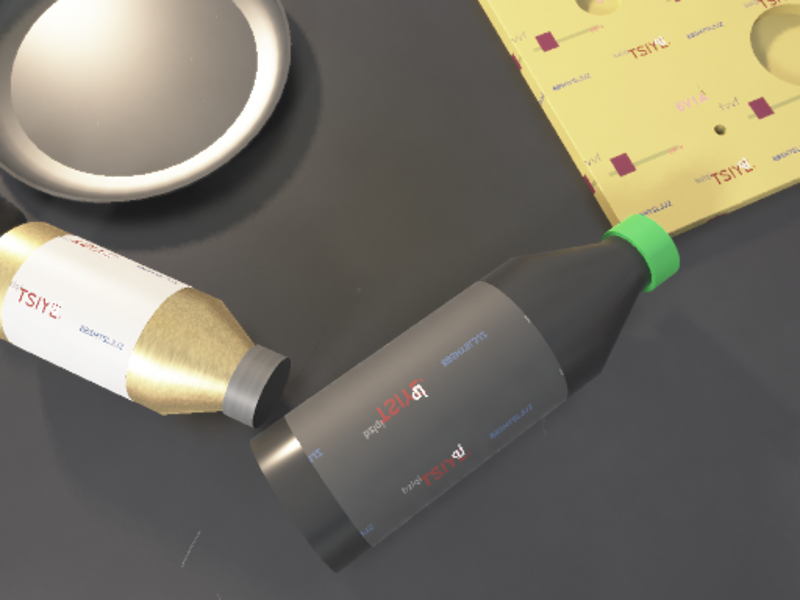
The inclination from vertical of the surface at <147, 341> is 81 degrees.
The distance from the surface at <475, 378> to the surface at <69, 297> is 15.2 cm.
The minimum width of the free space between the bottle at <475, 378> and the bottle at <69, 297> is 0.4 cm.
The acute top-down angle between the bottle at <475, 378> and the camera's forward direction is 55 degrees.
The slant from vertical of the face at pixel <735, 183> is 90 degrees.
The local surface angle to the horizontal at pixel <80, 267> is 26 degrees.
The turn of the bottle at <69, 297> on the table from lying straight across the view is 24 degrees.
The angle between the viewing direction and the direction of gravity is 18 degrees.
